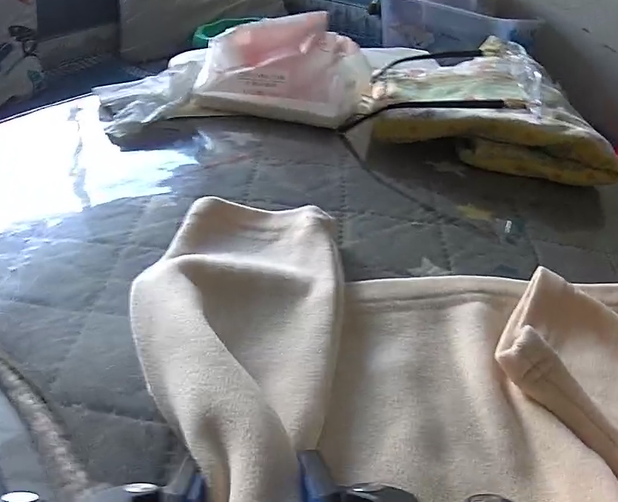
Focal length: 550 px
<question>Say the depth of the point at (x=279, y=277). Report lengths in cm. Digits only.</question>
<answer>22.1</answer>
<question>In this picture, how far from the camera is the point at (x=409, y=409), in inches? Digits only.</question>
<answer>7.2</answer>
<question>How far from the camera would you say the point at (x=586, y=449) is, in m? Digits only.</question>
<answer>0.168</answer>
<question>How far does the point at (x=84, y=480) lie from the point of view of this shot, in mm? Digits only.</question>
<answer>157</answer>
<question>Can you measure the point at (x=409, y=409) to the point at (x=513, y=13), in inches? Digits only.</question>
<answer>63.2</answer>
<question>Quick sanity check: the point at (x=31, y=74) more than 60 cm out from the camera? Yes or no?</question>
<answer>Yes</answer>
